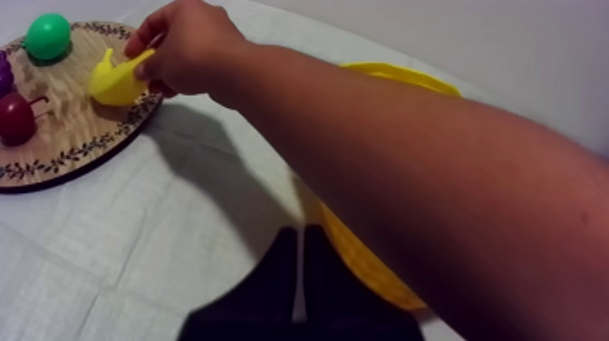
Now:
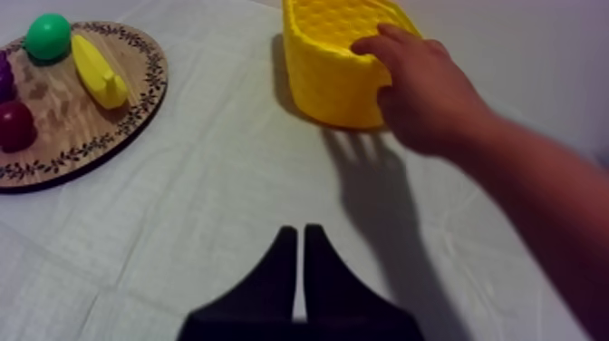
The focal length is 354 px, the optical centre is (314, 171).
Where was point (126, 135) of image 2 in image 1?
[126, 135]
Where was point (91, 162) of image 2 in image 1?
[90, 162]
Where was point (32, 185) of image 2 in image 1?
[31, 185]
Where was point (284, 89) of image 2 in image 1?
hidden
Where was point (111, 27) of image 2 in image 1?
[110, 27]
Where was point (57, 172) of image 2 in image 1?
[57, 172]
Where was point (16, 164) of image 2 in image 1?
[16, 164]
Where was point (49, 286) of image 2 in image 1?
[49, 285]
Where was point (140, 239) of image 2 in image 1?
[140, 239]
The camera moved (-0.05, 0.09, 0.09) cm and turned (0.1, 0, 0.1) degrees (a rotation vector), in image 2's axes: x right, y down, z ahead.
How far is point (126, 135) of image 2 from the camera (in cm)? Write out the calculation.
Same point in image 1: (126, 135)
Lens distortion: too large to triangulate
Estimated depth ≈ 30.4 cm
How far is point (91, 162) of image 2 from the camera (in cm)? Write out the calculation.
Same point in image 1: (90, 162)
Lens distortion: too large to triangulate
Estimated depth ≈ 28.3 cm
